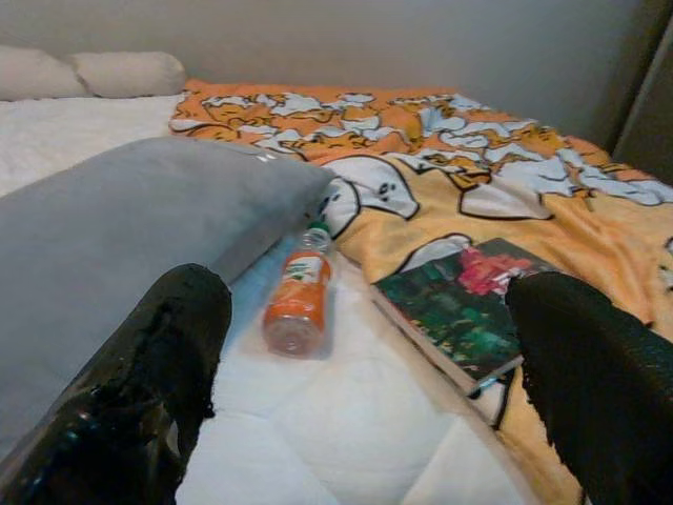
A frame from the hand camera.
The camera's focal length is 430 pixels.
[INFO] the pillow at pixel (117, 242) depth (from camera): 31.1 centimeters
[INFO] the spot at (613, 178) depth from viewpoint: 78.1 centimeters
[INFO] true distance the spot at (454, 237) to the pillow at pixel (117, 242): 37.2 centimeters
[INFO] the spot at (395, 182) depth estimate: 56.9 centimeters
[INFO] range to the spot at (536, 170): 77.1 centimeters
